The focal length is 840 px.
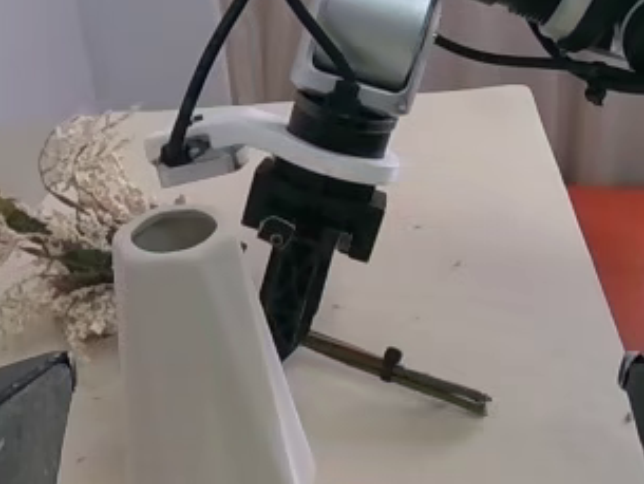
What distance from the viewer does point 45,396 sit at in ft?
0.292

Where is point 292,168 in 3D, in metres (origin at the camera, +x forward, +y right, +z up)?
(0.390, -0.014, 0.033)

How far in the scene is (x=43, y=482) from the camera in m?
0.088

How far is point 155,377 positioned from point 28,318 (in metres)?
0.242

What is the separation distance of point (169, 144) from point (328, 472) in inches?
6.49

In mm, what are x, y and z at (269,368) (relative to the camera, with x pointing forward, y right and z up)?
(300, -19, -47)

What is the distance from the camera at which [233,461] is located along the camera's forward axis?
29.9 cm

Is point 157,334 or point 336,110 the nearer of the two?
point 157,334

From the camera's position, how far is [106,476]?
0.376 meters

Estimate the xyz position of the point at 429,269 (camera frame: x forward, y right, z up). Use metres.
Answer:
(0.514, 0.065, -0.018)

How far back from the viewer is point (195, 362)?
28.0 centimetres

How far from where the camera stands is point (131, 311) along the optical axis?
0.276m

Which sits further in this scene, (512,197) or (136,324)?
(512,197)

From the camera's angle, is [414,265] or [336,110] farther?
[414,265]

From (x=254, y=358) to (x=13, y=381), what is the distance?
210 mm

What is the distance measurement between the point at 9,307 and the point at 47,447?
0.444 metres

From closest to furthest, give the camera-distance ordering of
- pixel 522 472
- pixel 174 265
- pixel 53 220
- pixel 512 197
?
pixel 174 265 → pixel 522 472 → pixel 53 220 → pixel 512 197

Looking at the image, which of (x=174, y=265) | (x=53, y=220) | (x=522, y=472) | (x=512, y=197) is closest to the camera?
(x=174, y=265)

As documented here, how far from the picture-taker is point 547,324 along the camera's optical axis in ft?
1.495

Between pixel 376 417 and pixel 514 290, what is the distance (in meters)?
0.133

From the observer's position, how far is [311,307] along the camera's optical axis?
423 millimetres

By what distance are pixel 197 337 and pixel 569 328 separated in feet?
0.811

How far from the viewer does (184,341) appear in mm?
276
